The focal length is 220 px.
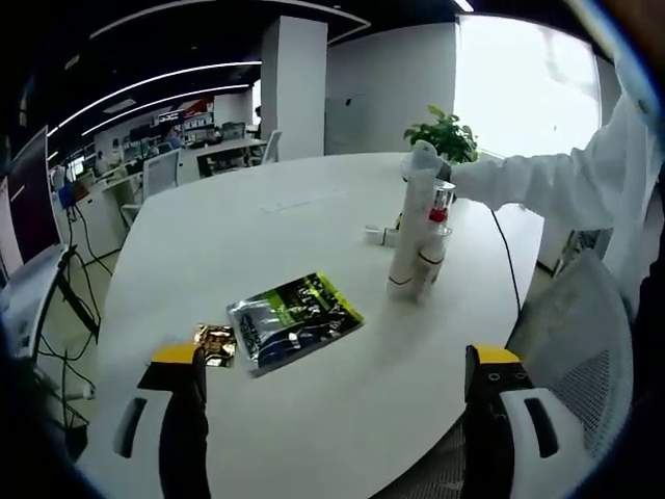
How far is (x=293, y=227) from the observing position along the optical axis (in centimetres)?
49.0

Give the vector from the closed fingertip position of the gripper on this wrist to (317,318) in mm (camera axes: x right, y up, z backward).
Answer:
(-23, -41, -158)

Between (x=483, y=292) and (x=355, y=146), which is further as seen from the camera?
(x=355, y=146)

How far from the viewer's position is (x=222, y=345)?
0.234 metres

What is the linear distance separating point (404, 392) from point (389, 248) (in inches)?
11.14

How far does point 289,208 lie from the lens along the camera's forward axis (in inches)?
22.71

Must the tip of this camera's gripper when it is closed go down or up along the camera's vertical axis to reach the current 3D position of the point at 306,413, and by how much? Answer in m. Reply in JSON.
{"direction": "down", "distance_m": 0.116}

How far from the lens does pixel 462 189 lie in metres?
0.314

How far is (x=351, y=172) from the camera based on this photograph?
36.23 inches

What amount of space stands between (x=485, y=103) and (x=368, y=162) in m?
1.928

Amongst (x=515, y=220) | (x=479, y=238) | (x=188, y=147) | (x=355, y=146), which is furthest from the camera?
(x=355, y=146)

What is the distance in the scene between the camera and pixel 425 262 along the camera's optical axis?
10.44 inches

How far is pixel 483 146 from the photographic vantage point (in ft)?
6.163

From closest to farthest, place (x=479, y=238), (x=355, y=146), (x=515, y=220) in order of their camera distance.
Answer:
1. (x=479, y=238)
2. (x=515, y=220)
3. (x=355, y=146)

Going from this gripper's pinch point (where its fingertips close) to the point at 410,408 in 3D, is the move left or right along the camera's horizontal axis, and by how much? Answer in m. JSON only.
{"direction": "right", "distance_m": 0.081}

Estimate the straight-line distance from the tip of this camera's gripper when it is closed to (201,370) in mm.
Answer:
78

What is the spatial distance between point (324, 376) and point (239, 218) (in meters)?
0.446

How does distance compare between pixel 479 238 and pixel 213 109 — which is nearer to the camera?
pixel 479 238

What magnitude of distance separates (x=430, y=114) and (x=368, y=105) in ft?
3.427

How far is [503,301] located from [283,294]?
37.6cm

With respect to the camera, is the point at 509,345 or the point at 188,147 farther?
the point at 188,147

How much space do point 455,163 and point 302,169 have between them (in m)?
0.734

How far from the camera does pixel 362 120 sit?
2.979 m

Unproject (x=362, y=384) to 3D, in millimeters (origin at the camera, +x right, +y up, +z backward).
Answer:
(28, -147, -208)

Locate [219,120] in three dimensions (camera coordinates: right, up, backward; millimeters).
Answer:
(-3000, 3315, -4366)

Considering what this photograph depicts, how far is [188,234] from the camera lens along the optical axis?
1.502ft

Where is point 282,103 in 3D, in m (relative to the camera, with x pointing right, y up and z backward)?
(-0.710, 1.899, -2.358)
